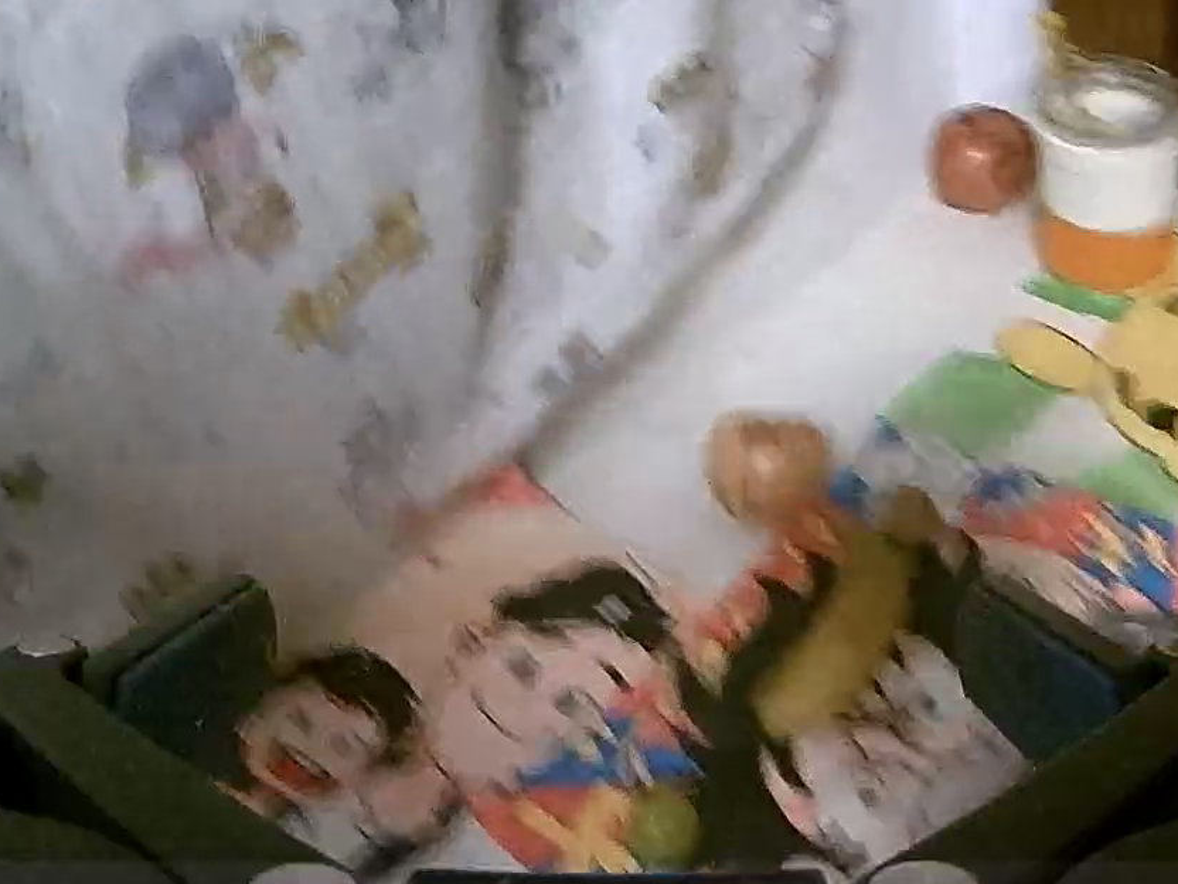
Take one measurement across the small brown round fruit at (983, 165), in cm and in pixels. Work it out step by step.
True span ≈ 6.2 cm
Edges: (983, 106), (983, 213)
Span in pixels = 213 - 106 = 107 px
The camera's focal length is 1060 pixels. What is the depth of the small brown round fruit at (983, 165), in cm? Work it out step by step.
Depth = focal length × true span / span in pixels = 1060 × 6.2 / 107 = 61.4 cm
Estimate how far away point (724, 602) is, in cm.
42.2
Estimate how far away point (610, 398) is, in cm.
52.8
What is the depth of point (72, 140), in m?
0.293
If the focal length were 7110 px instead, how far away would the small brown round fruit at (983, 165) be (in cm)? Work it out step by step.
Depth = focal length × true span / span in pixels = 7110 × 6.2 / 107 = 412.0 cm
